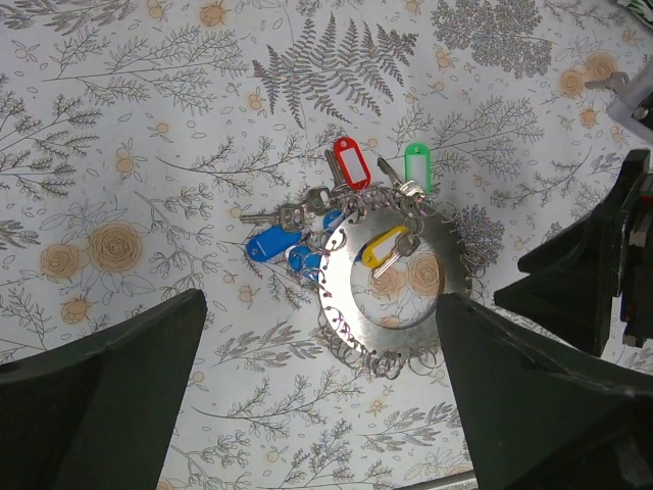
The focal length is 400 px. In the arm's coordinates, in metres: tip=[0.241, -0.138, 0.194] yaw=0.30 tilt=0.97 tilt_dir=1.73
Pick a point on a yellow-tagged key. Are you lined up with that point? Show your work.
Yellow-tagged key: at (378, 252)
Going straight down, the gripper lands at: (277, 290)
Offset right in the image ~ 0.084 m
Offset up in the image ~ 0.033 m
Image right, in the arm's axes = (cos(yaw), sin(yaw)) = (cos(0.30), sin(0.30)) = (0.955, 0.296)
Image up, in the arm's axes = (-sin(yaw), cos(yaw)) = (-0.296, 0.955)
Move = offset right * image right + offset up * image up = 0.084 * (0.955, 0.296) + 0.033 * (-0.296, 0.955) = (0.070, 0.056) m
Goal = tip + move = (0.241, -0.138) + (0.070, 0.056) = (0.311, -0.082) m
Length of the move = sqrt(0.070**2 + 0.056**2) = 0.090 m
Lined up (within 0.02 m)? 0.090 >= 0.02, so no
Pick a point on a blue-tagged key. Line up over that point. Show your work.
Blue-tagged key: at (268, 244)
Going straight down, the gripper lands at: (277, 290)
Offset right in the image ~ -0.008 m
Offset up in the image ~ 0.037 m
Image right, in the arm's axes = (cos(yaw), sin(yaw)) = (cos(0.30), sin(0.30)) = (0.955, 0.296)
Image up, in the arm's axes = (-sin(yaw), cos(yaw)) = (-0.296, 0.955)
Move = offset right * image right + offset up * image up = -0.008 * (0.955, 0.296) + 0.037 * (-0.296, 0.955) = (-0.019, 0.033) m
Goal = tip + move = (0.241, -0.138) + (-0.019, 0.033) = (0.222, -0.105) m
Length of the move = sqrt((-0.019)**2 + 0.033**2) = 0.038 m
Lined up before moving (within 0.02 m)? 0.038 >= 0.02, so no
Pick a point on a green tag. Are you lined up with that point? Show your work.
Green tag: at (418, 155)
Going straight down, the gripper lands at: (277, 290)
Offset right in the image ~ 0.124 m
Offset up in the image ~ 0.121 m
Image right, in the arm's axes = (cos(yaw), sin(yaw)) = (cos(0.30), sin(0.30)) = (0.955, 0.296)
Image up, in the arm's axes = (-sin(yaw), cos(yaw)) = (-0.296, 0.955)
Move = offset right * image right + offset up * image up = 0.124 * (0.955, 0.296) + 0.121 * (-0.296, 0.955) = (0.083, 0.152) m
Goal = tip + move = (0.241, -0.138) + (0.083, 0.152) = (0.324, 0.014) m
Length of the move = sqrt(0.083**2 + 0.152**2) = 0.173 m
Lined up (within 0.02 m)? 0.173 >= 0.02, so no
